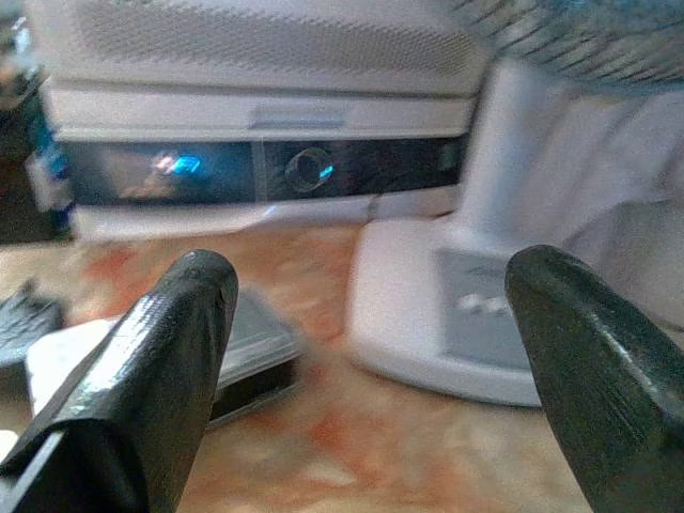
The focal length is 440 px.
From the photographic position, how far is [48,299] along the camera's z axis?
32.7cm

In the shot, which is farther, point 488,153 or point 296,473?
point 488,153

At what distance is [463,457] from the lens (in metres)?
0.280

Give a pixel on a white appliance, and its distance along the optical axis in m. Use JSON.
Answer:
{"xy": [267, 127], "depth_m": 0.518}

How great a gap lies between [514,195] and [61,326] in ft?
1.255

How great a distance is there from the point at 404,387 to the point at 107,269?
0.971 ft

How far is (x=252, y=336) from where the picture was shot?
0.288 metres

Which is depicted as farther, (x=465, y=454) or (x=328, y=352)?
(x=328, y=352)

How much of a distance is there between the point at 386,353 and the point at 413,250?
116mm

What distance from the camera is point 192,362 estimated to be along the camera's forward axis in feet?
0.244

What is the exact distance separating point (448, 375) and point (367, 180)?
34.8 centimetres

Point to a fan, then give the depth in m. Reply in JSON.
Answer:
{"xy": [449, 321], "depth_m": 0.322}

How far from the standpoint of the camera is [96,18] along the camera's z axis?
1.315 ft

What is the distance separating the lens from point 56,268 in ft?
1.324

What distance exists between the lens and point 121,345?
0.213 ft

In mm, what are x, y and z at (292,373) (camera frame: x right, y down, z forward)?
(-36, 79, 293)

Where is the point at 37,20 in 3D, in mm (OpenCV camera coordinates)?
(-276, -210, 389)

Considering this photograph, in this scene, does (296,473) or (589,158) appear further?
(589,158)

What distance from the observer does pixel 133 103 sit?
45.3 centimetres
